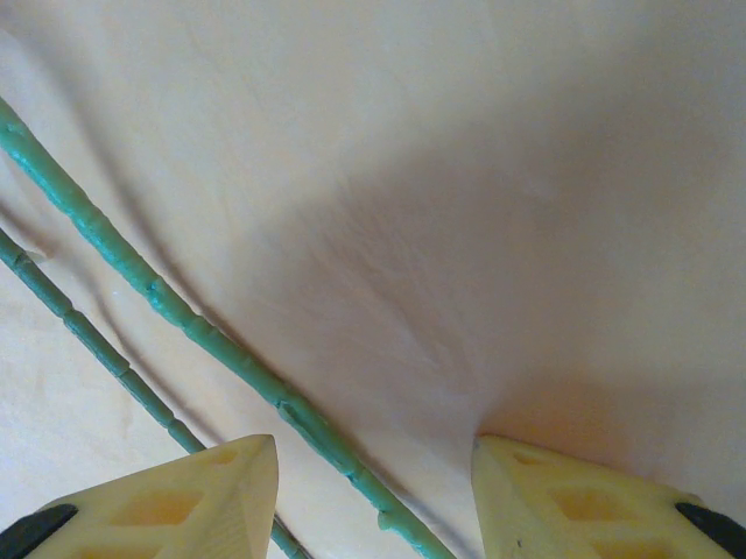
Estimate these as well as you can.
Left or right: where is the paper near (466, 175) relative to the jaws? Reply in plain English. I'm going with right.
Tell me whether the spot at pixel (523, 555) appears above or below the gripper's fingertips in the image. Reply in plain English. In the image, the spot at pixel (523, 555) is below the gripper's fingertips.
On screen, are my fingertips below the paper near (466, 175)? Yes.
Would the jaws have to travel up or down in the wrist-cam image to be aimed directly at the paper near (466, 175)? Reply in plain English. In the picture, up.
